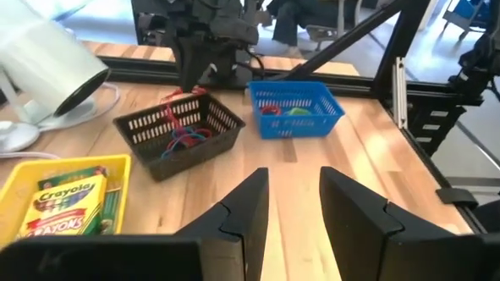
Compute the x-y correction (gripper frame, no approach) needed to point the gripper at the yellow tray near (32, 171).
0.277 m to the left and 0.089 m down

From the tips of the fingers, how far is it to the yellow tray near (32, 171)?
Approx. 0.337 m

